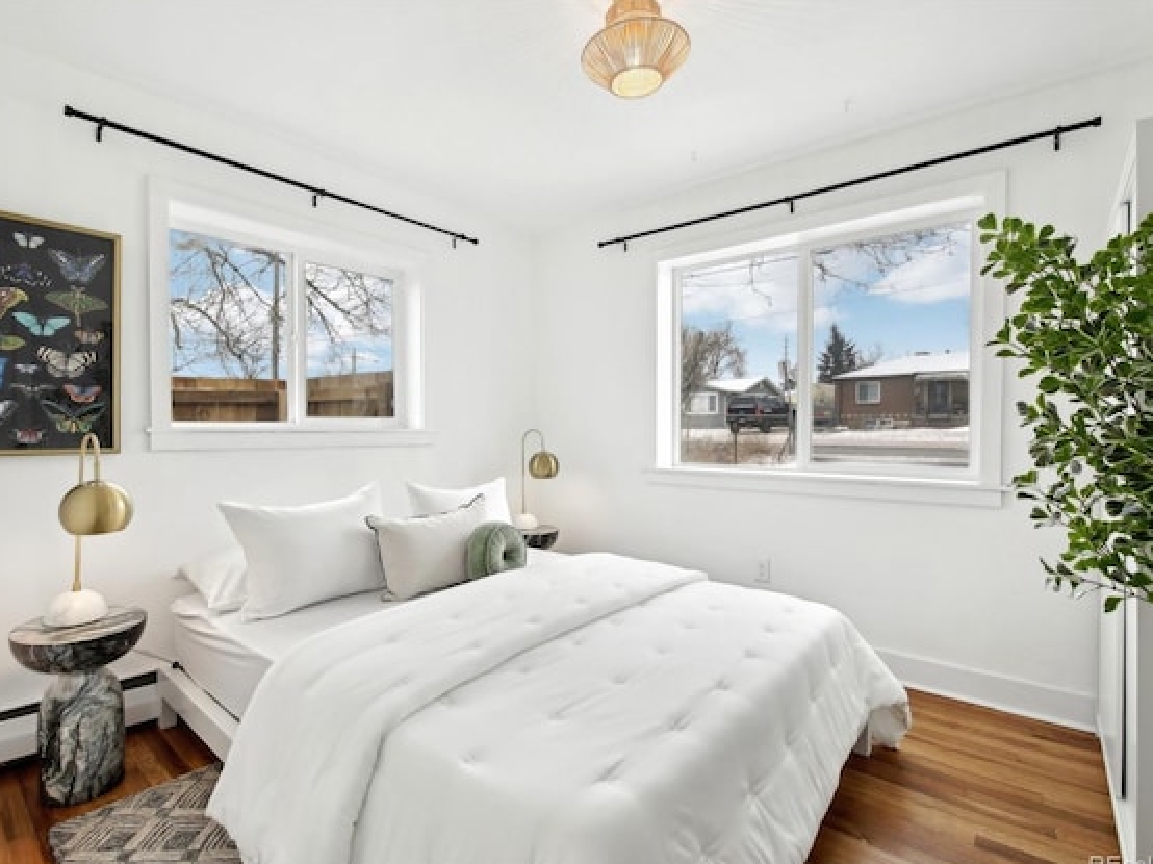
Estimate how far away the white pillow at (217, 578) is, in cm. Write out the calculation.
Edge pixels: (227, 544), (227, 612)
Real span ≈ 26.6 cm
Span in the image = 612 - 544 = 68 px
Focal length ≈ 610 px
Distance = focal length × real span / span in the image = 610 × 26.6 / 68 = 238.6 cm
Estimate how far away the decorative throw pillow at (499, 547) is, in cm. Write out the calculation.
Edge pixels: (465, 550), (526, 550)
Real span ≈ 25.5 cm
Span in the image = 526 - 465 = 61 px
Distance = focal length × real span / span in the image = 610 × 25.5 / 61 = 255.0 cm
